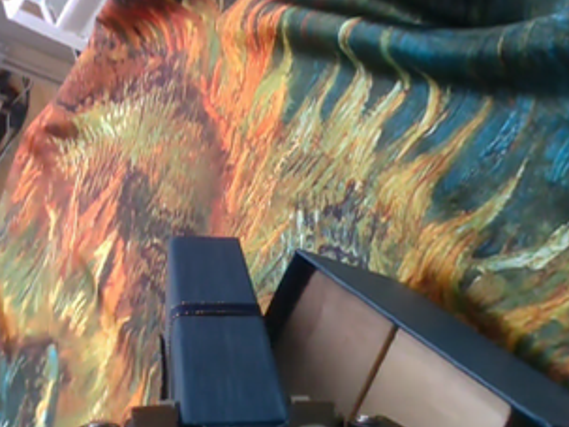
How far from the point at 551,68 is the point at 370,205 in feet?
0.421

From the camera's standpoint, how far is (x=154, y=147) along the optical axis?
25.47 inches

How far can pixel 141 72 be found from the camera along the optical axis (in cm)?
68.6

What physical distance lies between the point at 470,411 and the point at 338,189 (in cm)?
19.3

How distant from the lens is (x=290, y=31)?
0.533 meters

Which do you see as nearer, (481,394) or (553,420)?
(553,420)

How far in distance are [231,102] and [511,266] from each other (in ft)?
0.854

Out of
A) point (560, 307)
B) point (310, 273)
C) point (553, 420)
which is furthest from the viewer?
point (310, 273)

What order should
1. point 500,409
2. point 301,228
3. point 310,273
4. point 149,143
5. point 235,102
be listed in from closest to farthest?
point 500,409 < point 310,273 < point 301,228 < point 235,102 < point 149,143

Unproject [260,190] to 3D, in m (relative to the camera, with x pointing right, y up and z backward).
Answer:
(-0.016, 0.014, -0.539)

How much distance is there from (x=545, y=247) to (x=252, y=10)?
28.8 centimetres

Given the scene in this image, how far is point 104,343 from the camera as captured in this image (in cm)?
62.8

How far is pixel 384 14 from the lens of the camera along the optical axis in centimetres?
48.5

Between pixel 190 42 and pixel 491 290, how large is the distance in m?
0.344

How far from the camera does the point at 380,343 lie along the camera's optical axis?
356 mm

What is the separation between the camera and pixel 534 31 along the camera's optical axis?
1.197 feet

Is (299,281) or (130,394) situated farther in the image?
(130,394)

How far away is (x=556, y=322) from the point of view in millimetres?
368

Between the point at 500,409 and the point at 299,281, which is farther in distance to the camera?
the point at 299,281

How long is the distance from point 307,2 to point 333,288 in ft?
0.773

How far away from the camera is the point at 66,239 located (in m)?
0.715

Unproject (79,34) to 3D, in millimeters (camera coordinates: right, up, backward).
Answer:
(-441, 384, -1796)

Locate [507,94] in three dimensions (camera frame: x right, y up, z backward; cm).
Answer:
(10.7, 5.7, -41.1)
